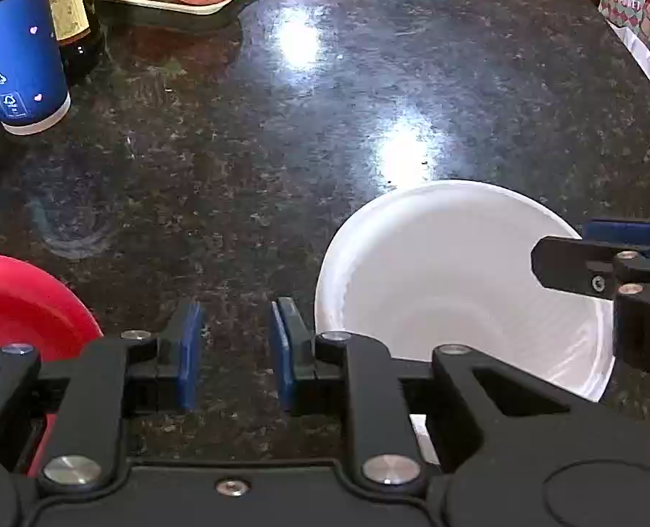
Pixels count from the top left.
Measure the spot at (462, 176) to the spot at (181, 365), straight line.
[A] 814 mm [B] 481 mm [C] 285 mm [D] 168 mm
C

Determine the distance from the spot at (18, 173) to the spot at (122, 187).
[A] 51 mm [B] 141 mm [C] 85 mm
C

Which is closer: the spot at (181, 365), the spot at (18, 173)?
[A] the spot at (18, 173) [B] the spot at (181, 365)
B

Tell me the distance from the viewpoint to the spot at (288, 279).
[A] 208 mm [B] 300 mm
B

Give an estimate of the distance between the spot at (288, 279) and the spot at (369, 117).
[A] 222 mm [B] 102 mm [C] 150 mm
C

Depth of the spot at (122, 187) from the viewer?
[A] 612 mm [B] 2065 mm [C] 333 mm [D] 1124 mm
C

Work out how far the spot at (169, 65) is from the camera's viewpoint.
[A] 412 mm [B] 205 mm [C] 102 mm
A

Say whether the spot at (369, 117) is located less than 630 mm from the camera that shot this.
[A] Yes [B] No
A

